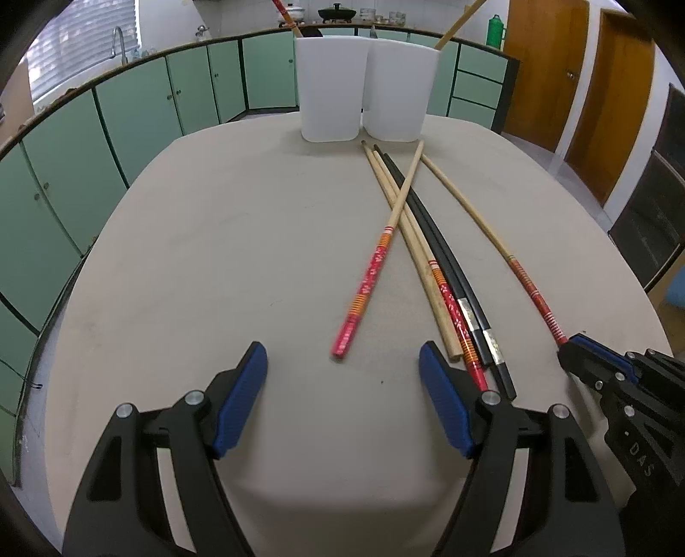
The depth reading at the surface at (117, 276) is 14.2 cm.
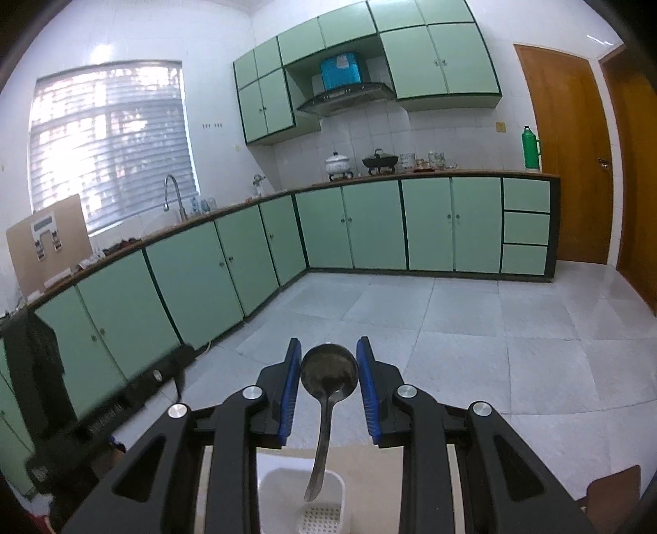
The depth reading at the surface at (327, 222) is 203.8 cm.
